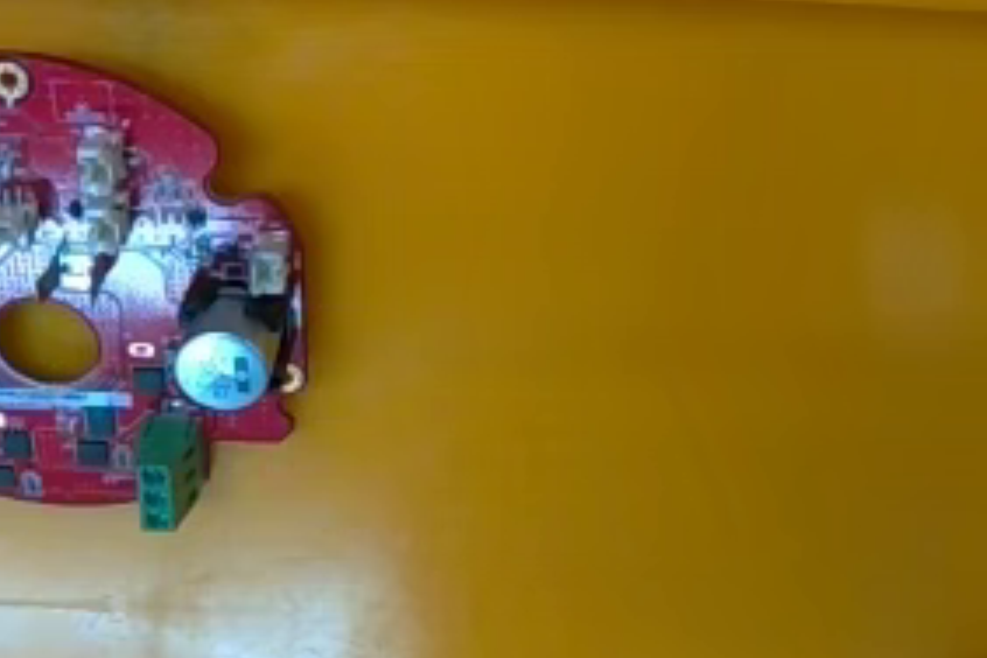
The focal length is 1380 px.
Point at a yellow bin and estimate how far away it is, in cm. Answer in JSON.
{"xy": [750, 190], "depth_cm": 24.4}
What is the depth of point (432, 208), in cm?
24.3
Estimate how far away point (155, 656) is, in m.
0.276
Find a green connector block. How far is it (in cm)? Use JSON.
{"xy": [166, 456], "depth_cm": 24.1}
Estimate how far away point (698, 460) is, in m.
0.264
